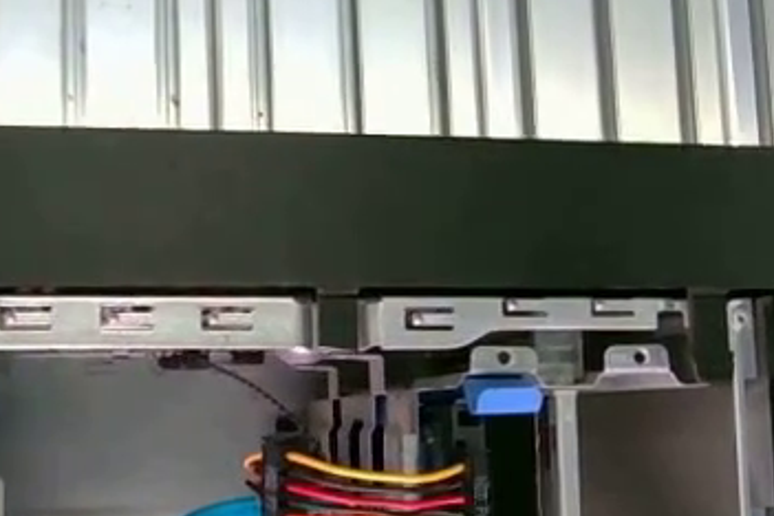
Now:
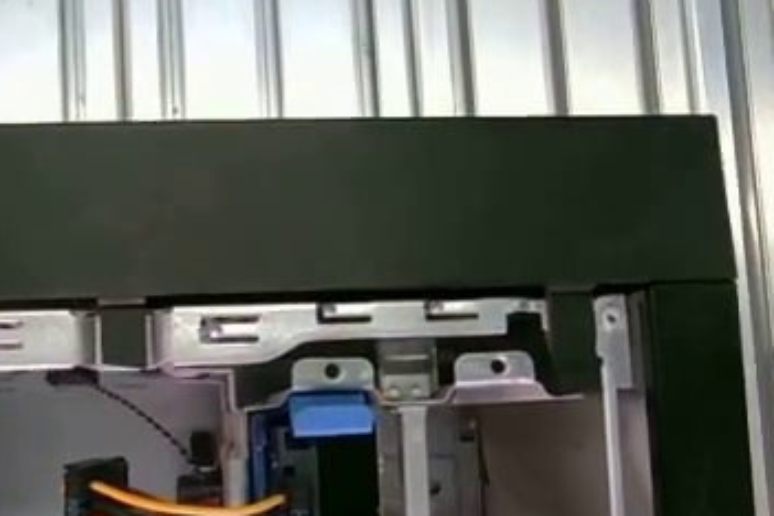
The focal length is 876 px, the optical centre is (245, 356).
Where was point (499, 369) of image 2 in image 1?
[640, 359]
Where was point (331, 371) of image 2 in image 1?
[503, 358]
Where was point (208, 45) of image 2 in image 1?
[294, 57]
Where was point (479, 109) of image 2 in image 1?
[543, 129]
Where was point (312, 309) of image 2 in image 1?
[498, 303]
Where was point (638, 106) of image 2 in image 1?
[680, 132]
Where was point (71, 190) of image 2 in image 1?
[299, 193]
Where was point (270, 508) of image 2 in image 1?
[450, 475]
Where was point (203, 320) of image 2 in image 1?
[407, 310]
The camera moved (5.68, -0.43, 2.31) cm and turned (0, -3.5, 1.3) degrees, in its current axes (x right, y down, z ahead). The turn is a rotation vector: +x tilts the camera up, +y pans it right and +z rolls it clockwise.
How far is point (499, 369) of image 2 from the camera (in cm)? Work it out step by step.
Match in image 1: (640, 359)
Lens distortion: small
With the camera's turn undone = (640, 359) rotated by (0, 3.5, -1.3) degrees = (706, 349)
Disparity in x = 706 - 499 = 207 px
Pixels from centre = 706 - 245 = 461 px
Depth = (focal length * move right - pixels from centre * move ahead) / disparity = (876 * 5.68 - 461 * 2.31) / 207 = (4975.68 - 1064.91) / 207 = 3910.77 / 207 = 18.9 cm
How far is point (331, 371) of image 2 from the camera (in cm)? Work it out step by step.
Match in image 1: (503, 358)
Lens distortion: small
With the camera's turn undone = (503, 358) rotated by (0, 3.5, -1.3) degrees = (562, 351)
Disparity in x = 562 - 331 = 231 px
Pixels from centre = 562 - 245 = 317 px
Depth = (focal length * move right - pixels from centre * move ahead) / disparity = (876 * 5.68 - 317 * 2.31) / 231 = (4975.68 - 732.27) / 231 = 4243.41 / 231 = 18.4 cm
